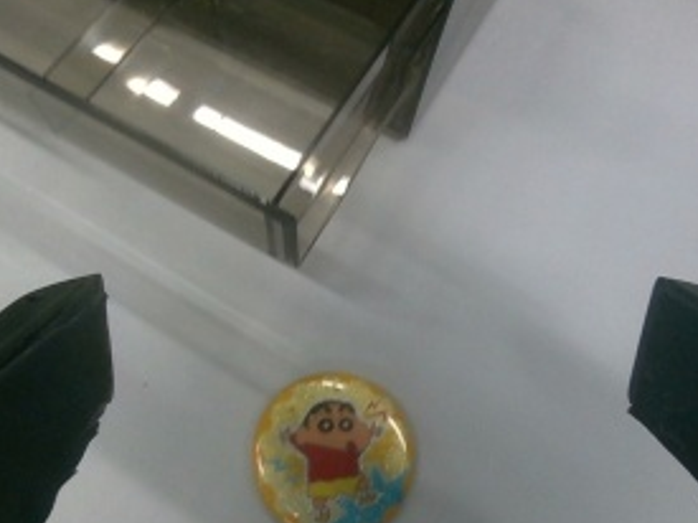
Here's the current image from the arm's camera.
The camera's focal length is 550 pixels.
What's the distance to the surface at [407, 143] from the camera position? 20.1 centimeters.
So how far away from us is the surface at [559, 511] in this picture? 15.6 centimeters.
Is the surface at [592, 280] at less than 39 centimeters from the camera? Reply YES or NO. YES.
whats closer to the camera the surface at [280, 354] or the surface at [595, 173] The surface at [280, 354].
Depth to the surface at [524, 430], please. 16.4 centimeters.
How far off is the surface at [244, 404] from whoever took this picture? 15.6 centimeters.
